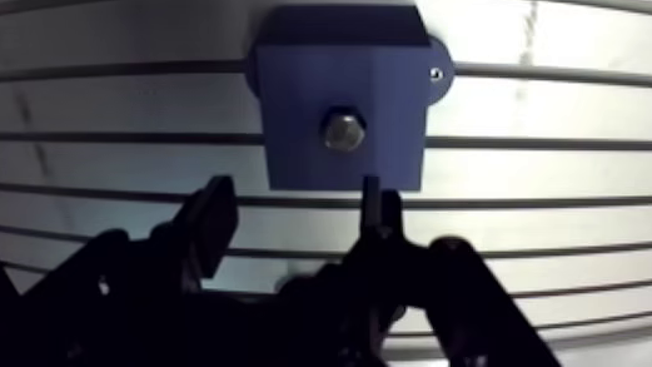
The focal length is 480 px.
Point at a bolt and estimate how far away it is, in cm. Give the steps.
Position in the image: (342, 124)
Endpoints: (323, 132), (364, 132)
Size in pixels = 364 - 323 = 41 px
Physical size ≈ 1.8 cm
Distance = focal length × physical size / size in pixels = 480 × 1.8 / 41 = 21.1 cm
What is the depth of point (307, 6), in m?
0.247
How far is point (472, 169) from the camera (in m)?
0.313
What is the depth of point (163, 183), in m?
0.314
